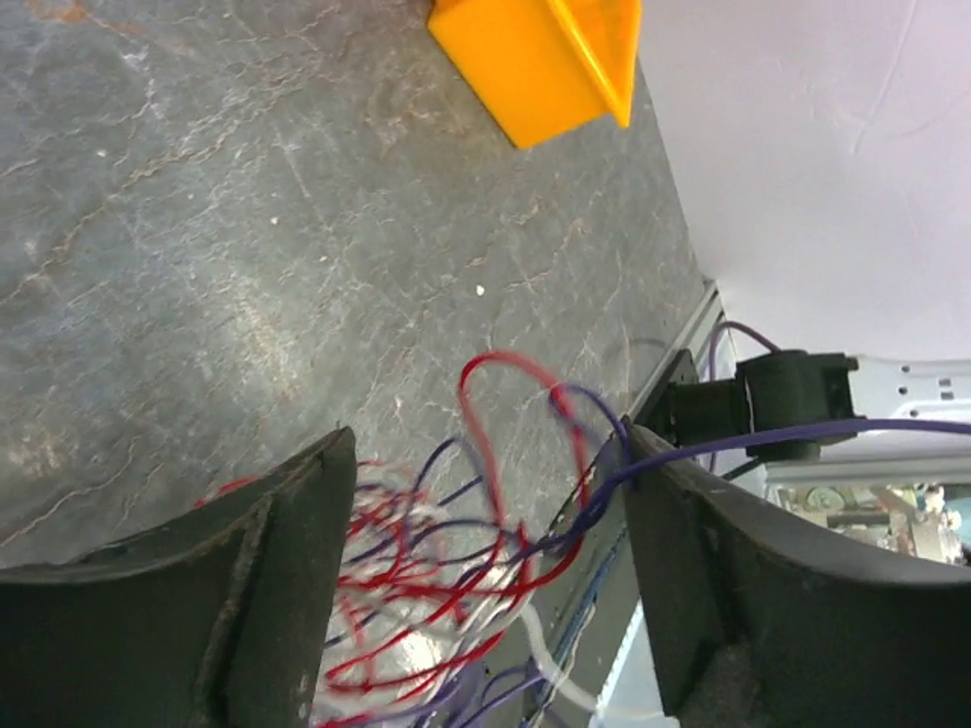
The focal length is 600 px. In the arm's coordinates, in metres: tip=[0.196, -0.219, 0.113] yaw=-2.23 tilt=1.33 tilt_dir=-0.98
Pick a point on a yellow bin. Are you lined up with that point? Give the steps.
Yellow bin: pixel (548, 64)
Where the gripper would land if it went straight down: (248, 477)
Gap right in the image ≈ 0.120 m
Gap up in the image ≈ 0.244 m
Image right, in the arm's axes = (cos(yaw), sin(yaw)) = (cos(-2.23), sin(-2.23)) = (-0.612, -0.790)
Image up, in the arm's axes = (-sin(yaw), cos(yaw)) = (0.790, -0.612)
Move = gap right × image right + gap up × image up = 0.120 × (-0.612, -0.790) + 0.244 × (0.790, -0.612) = (0.119, -0.244) m
Target = tip + move = (0.196, -0.219) + (0.119, -0.244) = (0.315, -0.463) m
Length of the move = √(0.119² + (-0.244)²) = 0.271 m
Lined up (within 0.02 m)? 0.271 ≥ 0.02, so no
